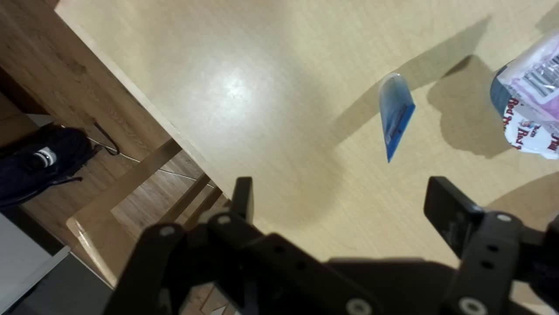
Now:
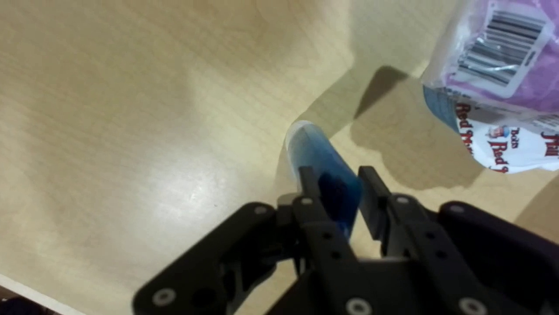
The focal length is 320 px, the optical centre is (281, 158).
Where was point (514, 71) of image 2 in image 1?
[552, 90]
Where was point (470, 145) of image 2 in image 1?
[506, 125]
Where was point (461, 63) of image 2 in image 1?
[526, 74]
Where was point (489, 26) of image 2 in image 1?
[553, 59]
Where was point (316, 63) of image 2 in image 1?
[428, 35]
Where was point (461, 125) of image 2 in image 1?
[507, 111]
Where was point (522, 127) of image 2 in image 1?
[542, 126]
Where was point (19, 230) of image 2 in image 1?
[174, 77]
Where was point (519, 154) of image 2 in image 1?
[532, 141]
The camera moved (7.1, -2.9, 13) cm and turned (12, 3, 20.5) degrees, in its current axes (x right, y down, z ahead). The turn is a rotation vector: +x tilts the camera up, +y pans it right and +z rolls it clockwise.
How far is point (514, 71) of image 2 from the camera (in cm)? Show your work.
Same point in image 1: (552, 90)
Lens distortion: small
Without the rotation = (552, 90) rotated by (-12, -3, -20.5) degrees = (487, 78)
Shift in x = 487 - 514 = -27 px
Pixels from centre = 487 - 281 = 206 px
Depth = (focal length · move right - pixels from centre · move ahead) / shift = (320 · 7.1 - 206 · 13) / (-27) = (2272 - 2678) / (-27) = -406 / (-27) = 15.0 cm
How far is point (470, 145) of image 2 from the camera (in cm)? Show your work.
Same point in image 1: (506, 125)
Lens distortion: small
Without the rotation = (506, 125) rotated by (-12, -3, -20.5) degrees = (465, 121)
Shift in y = 121 - 145 = -24 px
Pixels from centre = 121 - 158 = -37 px
Depth = (focal length · move down - pixels from centre · move ahead) / shift = (320 · (-2.9) - (-37) · 13) / (-24) = (-928 - (-481)) / (-24) = -447 / (-24) = 18.6 cm
